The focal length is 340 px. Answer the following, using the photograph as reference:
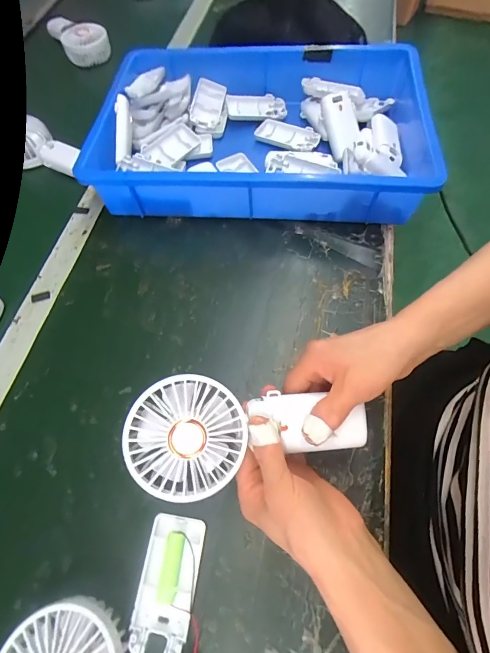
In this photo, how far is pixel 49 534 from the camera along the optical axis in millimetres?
306

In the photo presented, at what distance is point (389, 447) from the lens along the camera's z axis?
327 millimetres

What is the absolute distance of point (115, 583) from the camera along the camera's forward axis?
0.283m

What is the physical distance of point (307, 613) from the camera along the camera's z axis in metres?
0.271

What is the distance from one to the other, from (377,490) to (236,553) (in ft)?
0.442

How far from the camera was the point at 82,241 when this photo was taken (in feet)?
1.526

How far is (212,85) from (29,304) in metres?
0.451

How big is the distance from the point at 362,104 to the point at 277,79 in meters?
0.142

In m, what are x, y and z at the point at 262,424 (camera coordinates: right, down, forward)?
(0.012, 0.071, 0.246)

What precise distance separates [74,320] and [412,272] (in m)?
1.150

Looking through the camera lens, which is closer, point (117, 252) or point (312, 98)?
point (117, 252)

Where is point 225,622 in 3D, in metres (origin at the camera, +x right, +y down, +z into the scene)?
(-0.016, 0.236, 0.271)

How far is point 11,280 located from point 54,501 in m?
0.499

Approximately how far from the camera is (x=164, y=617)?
0.275 m

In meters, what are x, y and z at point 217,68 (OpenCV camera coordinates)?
(-0.045, -0.414, 0.548)

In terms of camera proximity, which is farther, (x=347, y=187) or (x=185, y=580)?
(x=347, y=187)

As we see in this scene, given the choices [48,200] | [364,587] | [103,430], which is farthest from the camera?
[48,200]

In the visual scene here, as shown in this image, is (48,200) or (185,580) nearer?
(185,580)

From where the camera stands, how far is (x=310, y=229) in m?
0.446

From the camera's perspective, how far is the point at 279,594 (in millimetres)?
277

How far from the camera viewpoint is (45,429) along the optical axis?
347mm

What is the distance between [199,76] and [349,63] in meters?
0.236

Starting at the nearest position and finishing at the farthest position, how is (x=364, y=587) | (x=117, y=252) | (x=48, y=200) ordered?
1. (x=364, y=587)
2. (x=117, y=252)
3. (x=48, y=200)
